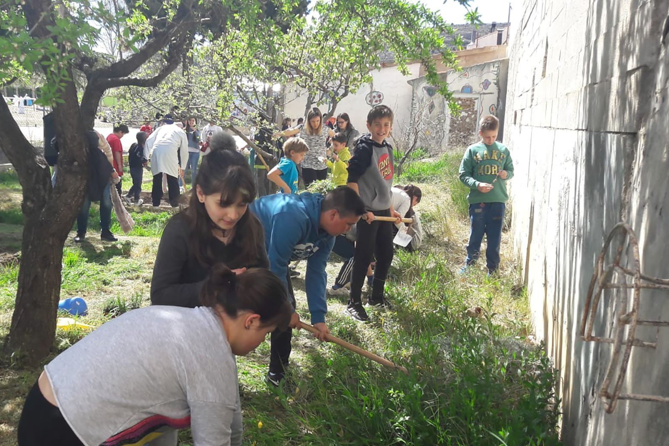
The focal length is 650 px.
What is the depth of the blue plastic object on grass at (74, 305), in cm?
546.5
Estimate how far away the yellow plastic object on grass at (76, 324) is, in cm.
495.3
